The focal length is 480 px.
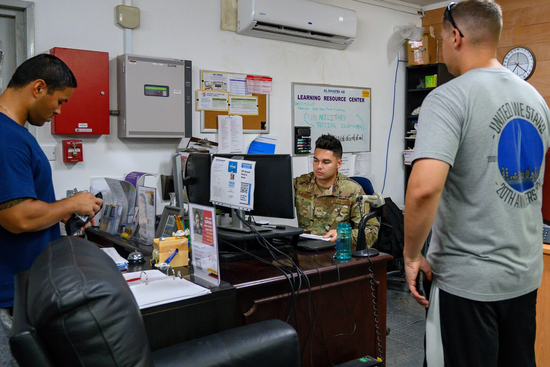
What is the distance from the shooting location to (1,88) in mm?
2892

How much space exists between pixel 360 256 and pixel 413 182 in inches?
36.5

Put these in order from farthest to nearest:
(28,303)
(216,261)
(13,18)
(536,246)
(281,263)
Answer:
1. (13,18)
2. (281,263)
3. (216,261)
4. (536,246)
5. (28,303)

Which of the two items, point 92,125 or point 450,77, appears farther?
point 450,77

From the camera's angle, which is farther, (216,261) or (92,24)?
(92,24)

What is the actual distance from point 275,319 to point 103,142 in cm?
198

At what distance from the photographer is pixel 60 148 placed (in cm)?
300

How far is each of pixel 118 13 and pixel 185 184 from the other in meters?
1.36

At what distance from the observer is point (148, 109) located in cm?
315

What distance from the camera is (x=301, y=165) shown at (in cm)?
421

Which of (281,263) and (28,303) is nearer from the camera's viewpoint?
(28,303)

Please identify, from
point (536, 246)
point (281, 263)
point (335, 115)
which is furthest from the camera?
point (335, 115)

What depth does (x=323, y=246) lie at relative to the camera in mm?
2332

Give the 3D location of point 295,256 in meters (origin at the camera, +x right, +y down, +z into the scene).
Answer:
(0.10, 0.34, 2.20)

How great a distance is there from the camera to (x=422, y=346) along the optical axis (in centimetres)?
288

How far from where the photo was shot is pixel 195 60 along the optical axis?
139 inches

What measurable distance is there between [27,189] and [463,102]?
138 centimetres

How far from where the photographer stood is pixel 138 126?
313 cm

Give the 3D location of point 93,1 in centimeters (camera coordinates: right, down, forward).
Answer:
(-114, -114, 308)

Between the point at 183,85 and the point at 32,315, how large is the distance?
265cm

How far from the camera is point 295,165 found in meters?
4.18

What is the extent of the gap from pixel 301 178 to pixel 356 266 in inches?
45.7

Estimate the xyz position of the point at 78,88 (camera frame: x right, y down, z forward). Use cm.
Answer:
(-119, -57, 294)
